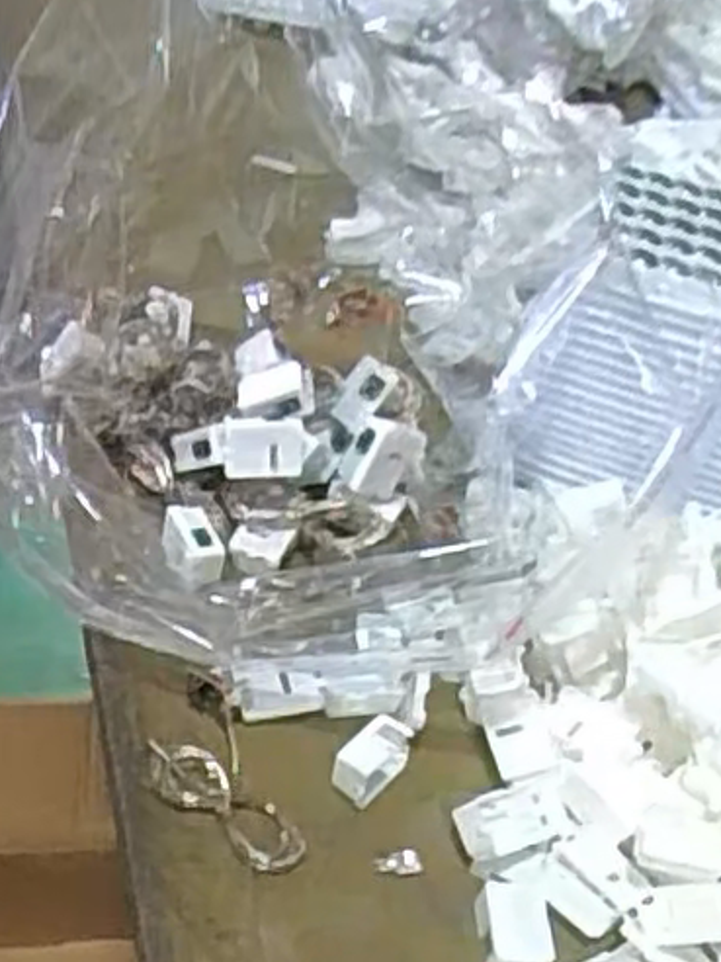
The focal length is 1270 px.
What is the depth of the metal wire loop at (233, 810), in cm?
38.2
